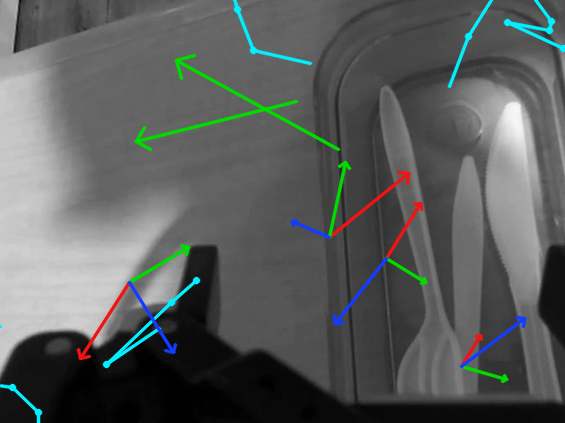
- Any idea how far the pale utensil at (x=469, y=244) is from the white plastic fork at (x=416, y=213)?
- The estimated distance from the white plastic fork at (x=416, y=213) to the pale utensil at (x=469, y=244) is 2.4 cm.
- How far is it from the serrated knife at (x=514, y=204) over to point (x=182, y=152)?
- The distance of the serrated knife at (x=514, y=204) from point (x=182, y=152) is about 15.6 cm.
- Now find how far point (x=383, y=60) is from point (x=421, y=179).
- Point (x=421, y=179) and point (x=383, y=60) are 5.6 cm apart.
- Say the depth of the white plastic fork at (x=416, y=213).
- The white plastic fork at (x=416, y=213) appears at a camera distance of 23.7 cm.
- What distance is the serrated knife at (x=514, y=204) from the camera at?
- The serrated knife at (x=514, y=204) has a depth from the camera of 22.0 cm.
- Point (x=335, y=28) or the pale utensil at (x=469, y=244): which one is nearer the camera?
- Of the pale utensil at (x=469, y=244) and point (x=335, y=28), the one nearer the lens is the pale utensil at (x=469, y=244).
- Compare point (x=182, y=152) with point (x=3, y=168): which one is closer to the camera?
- In the depth comparison of point (x=182, y=152) and point (x=3, y=168), the closer one is point (x=182, y=152).
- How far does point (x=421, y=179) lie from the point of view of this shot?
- Relative to the camera, point (x=421, y=179) sits at a depth of 23.8 cm.
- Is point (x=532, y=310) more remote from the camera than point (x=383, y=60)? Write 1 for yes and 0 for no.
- 0
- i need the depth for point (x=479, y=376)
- Point (x=479, y=376) appears at a camera distance of 21.2 cm.
